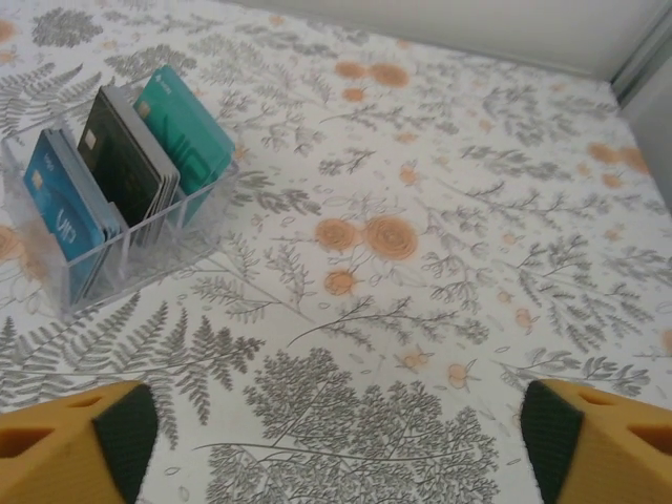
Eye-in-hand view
Operator: Where's the blue credit card near (66, 214) relative to the claw, left or right?
A) right
B) left
Robot: B) left
Operator: Hey, is the card holder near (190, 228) within 77 millimetres of your fingertips right now?
A) Yes
B) No
Robot: B) No
Operator: Moving forward 60 millimetres along where it's aimed, does the hand stay short of the blue credit card near (66, 214)?
A) No
B) Yes
Robot: B) Yes
